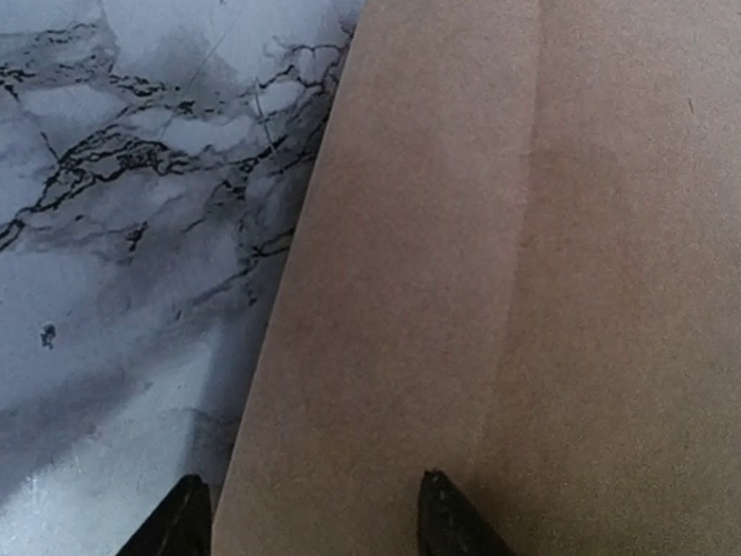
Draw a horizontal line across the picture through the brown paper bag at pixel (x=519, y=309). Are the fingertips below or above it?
below
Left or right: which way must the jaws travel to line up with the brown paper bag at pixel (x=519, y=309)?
right
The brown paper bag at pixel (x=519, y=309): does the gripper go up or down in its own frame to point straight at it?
up
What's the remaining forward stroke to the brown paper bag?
0.5 in
